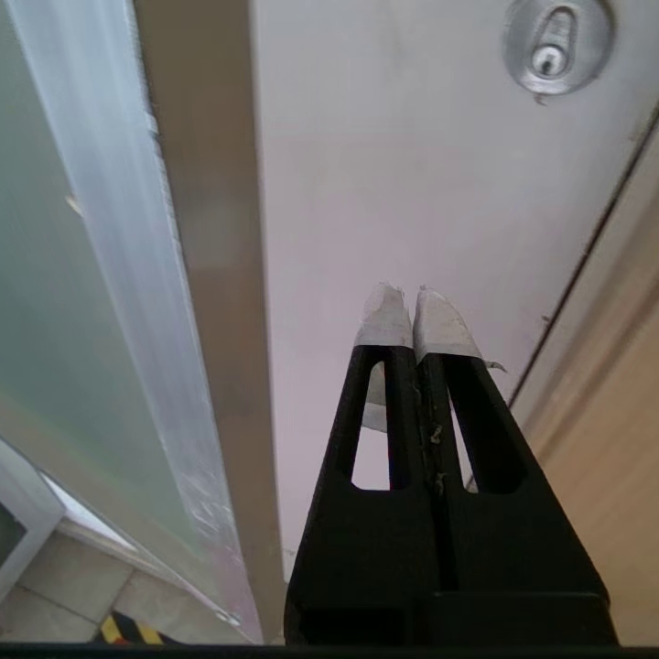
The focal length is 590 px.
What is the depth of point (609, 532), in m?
0.256
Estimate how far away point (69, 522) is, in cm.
121.9
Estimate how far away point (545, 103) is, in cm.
30.1
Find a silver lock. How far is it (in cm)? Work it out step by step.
Position in the image: (558, 33)
Edges: (504, 48), (610, 48)
Size in the image = 610 − 504 = 106 px
True size ≈ 4.9 cm
Depth = focal length × true size ÷ size in the image = 590 × 4.9 ÷ 106 = 27.3 cm
